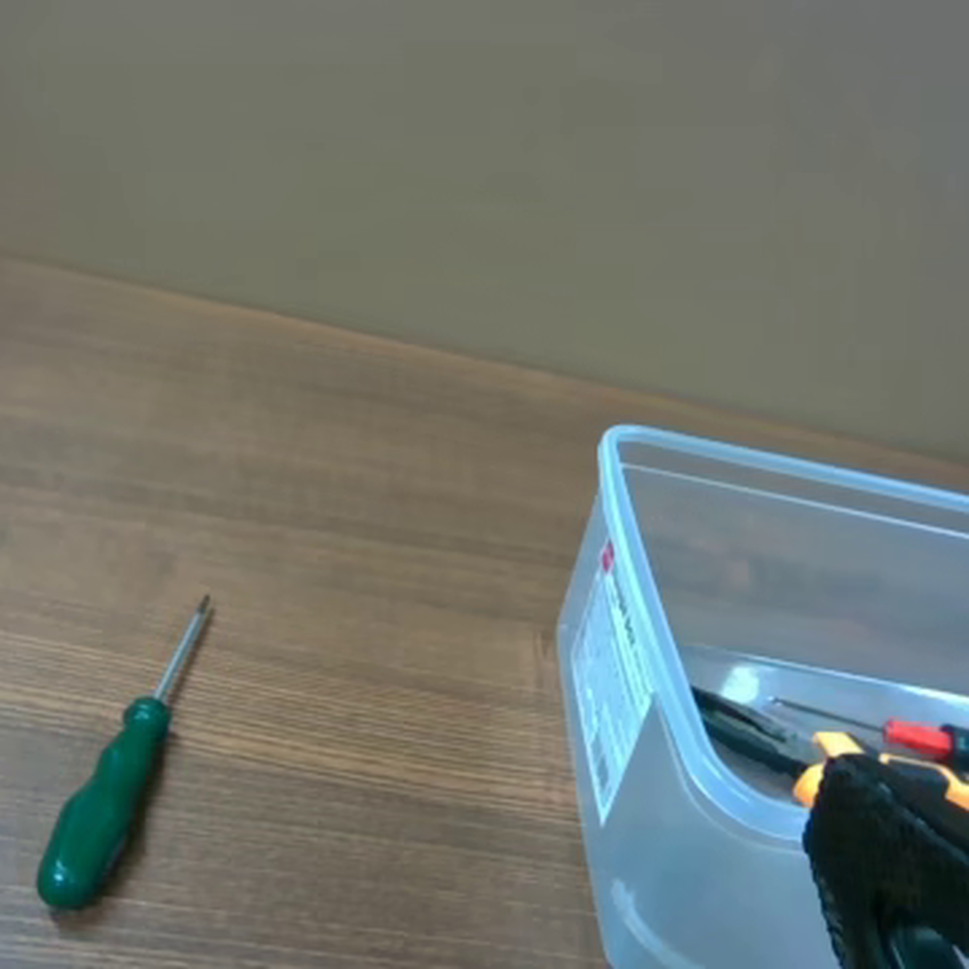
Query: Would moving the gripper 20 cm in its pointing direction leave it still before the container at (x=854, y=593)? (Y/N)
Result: Y
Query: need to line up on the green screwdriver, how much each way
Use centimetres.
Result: left by 8.8, down by 12.4
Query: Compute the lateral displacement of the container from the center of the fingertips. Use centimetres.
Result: right by 19.3
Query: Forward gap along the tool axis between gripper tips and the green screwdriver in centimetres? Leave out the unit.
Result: 11.6
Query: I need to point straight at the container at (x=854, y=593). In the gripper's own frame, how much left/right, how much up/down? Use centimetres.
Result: right by 19.3, down by 13.3
